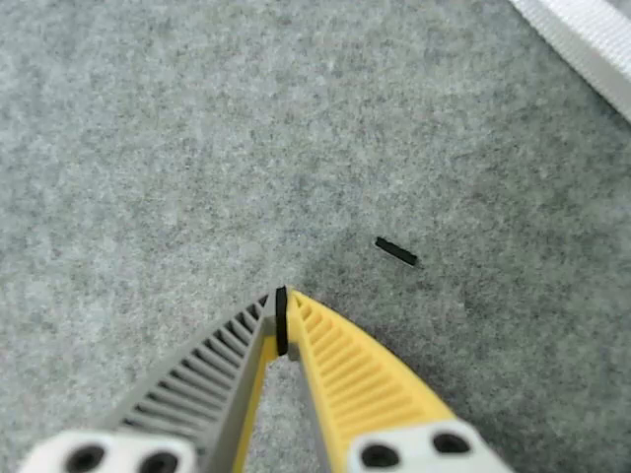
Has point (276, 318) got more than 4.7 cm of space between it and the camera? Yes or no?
yes
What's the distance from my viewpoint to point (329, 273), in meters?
0.13
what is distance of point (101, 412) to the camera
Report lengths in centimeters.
14
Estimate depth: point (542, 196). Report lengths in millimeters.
124
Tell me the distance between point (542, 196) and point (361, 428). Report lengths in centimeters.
9
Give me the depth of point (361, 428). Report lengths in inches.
3
